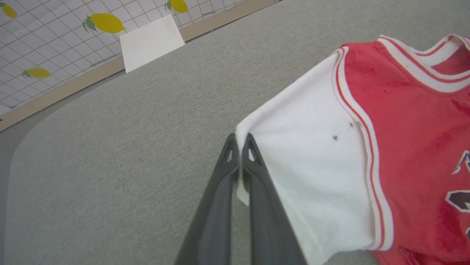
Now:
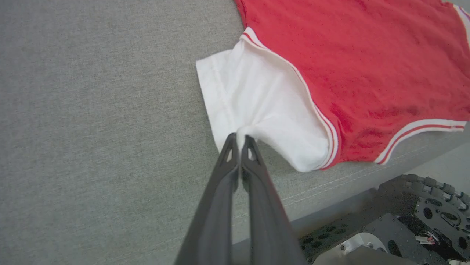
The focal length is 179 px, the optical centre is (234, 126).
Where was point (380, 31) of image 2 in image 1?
out of view
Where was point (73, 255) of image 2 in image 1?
out of view
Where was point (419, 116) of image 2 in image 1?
out of view
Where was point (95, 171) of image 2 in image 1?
out of view
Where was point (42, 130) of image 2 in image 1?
out of view
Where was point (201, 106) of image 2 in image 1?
out of view
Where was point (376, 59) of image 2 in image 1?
out of view
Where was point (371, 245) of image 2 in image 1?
out of view
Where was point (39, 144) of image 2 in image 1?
out of view
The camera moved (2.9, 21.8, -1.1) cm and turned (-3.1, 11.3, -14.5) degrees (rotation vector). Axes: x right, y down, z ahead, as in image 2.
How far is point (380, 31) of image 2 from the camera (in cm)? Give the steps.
In image 1: out of view, so can't triangulate
Estimated depth ≈ 21.6 cm
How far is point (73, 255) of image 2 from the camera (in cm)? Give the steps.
In image 1: out of view, so can't triangulate
Estimated depth ≈ 12.4 cm
